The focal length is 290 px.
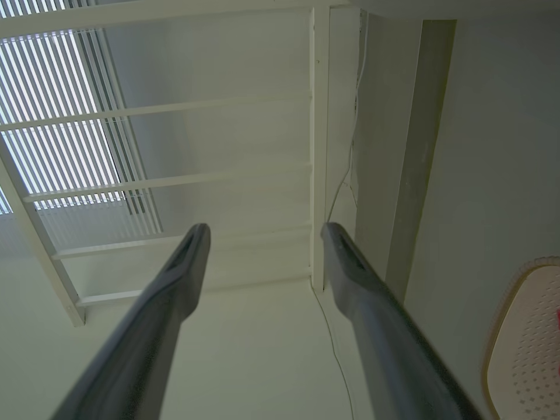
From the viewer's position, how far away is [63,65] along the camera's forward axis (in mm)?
693

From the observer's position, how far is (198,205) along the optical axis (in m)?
1.050

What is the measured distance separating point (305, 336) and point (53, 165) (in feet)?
3.194

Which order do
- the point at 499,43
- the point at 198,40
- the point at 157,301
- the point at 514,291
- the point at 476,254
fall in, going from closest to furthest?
1. the point at 157,301
2. the point at 514,291
3. the point at 499,43
4. the point at 476,254
5. the point at 198,40

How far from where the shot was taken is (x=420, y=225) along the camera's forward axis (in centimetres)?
77.5

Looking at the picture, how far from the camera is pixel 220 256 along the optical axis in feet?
3.348

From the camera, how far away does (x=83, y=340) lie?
0.916 metres

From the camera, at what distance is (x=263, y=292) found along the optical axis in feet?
3.264

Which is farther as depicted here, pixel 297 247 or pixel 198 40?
pixel 297 247

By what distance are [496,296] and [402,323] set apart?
64.1 centimetres

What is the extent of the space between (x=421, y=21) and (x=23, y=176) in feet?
3.544

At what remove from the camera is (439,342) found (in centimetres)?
76.3

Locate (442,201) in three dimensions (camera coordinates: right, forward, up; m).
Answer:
(0.373, 0.681, 0.019)

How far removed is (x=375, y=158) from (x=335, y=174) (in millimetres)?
238

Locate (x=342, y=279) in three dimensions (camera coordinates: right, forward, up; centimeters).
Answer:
(1.8, 8.5, -2.0)

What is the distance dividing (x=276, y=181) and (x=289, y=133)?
0.178 m

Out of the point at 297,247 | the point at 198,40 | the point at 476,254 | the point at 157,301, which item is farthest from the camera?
the point at 297,247

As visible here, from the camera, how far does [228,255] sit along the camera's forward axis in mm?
1024

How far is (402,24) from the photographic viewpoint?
0.606 metres

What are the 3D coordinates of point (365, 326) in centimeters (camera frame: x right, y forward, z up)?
(2.1, 7.3, -3.0)

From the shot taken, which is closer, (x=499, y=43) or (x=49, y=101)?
(x=499, y=43)

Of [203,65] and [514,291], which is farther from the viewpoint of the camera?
[203,65]

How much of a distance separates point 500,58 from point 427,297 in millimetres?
575
